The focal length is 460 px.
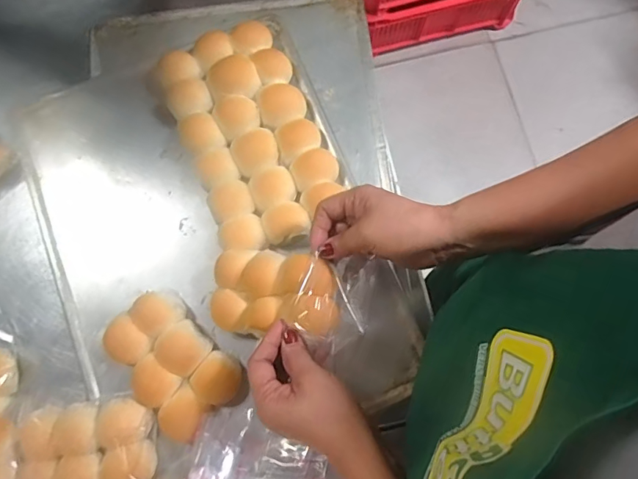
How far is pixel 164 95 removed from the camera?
19.88 inches

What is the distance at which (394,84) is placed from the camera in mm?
1232

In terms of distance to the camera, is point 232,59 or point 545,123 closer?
point 232,59

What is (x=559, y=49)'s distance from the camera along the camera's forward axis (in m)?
1.30

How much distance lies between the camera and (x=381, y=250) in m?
0.37

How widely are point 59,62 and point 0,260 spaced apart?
23.6 cm

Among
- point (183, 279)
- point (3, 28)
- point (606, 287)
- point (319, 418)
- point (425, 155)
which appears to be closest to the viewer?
point (606, 287)

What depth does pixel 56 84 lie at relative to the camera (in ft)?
1.72

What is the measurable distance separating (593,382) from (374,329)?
0.29 meters

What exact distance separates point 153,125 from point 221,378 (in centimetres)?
29.0

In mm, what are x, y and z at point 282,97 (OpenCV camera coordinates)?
(-40, -155, 498)

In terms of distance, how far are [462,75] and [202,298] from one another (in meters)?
1.09

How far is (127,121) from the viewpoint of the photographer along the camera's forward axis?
0.52m

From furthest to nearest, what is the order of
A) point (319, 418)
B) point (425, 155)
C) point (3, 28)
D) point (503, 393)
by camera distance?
point (425, 155) > point (3, 28) > point (319, 418) > point (503, 393)

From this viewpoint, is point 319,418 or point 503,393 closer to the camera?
point 503,393

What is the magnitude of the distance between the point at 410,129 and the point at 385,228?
0.92 metres

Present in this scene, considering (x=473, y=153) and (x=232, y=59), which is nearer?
(x=232, y=59)

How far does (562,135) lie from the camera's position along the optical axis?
125.9 centimetres

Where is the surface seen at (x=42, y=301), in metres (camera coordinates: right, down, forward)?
(-0.294, 0.066, 0.484)

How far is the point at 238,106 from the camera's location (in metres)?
0.49

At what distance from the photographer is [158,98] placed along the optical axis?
0.52 m

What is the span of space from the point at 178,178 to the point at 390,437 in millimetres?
351

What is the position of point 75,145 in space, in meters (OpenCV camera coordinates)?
(-0.273, -0.106, 0.511)
